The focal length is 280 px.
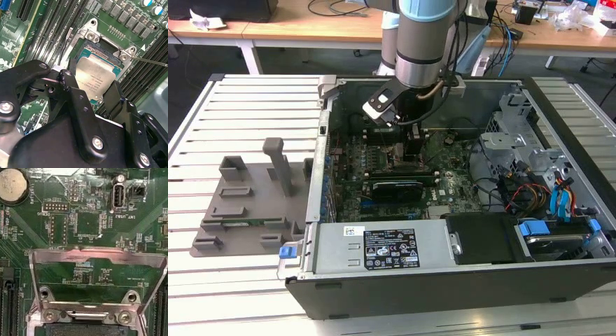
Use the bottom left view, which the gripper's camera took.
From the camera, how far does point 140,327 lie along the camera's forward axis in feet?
0.59

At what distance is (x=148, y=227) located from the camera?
186 mm

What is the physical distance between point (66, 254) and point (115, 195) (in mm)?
47

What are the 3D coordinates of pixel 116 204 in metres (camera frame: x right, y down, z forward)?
(0.020, -0.029, 0.176)

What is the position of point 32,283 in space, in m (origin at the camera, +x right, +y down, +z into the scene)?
(-0.033, 0.020, 0.180)

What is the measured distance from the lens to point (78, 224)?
0.18 metres

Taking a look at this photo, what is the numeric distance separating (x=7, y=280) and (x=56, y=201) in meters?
0.06

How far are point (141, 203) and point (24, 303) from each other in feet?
0.33

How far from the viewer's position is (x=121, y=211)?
0.607ft

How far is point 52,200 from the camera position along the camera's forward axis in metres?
0.18

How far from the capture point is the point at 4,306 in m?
0.18

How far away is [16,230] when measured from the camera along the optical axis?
18.1 cm

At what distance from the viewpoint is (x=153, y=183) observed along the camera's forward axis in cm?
18.7

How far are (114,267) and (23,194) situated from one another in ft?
0.24

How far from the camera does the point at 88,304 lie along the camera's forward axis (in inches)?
7.00

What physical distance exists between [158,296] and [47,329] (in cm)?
7.4

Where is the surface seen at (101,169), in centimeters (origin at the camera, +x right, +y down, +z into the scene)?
(1.1, -5.3, 18.5)

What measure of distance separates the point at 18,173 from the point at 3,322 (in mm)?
94
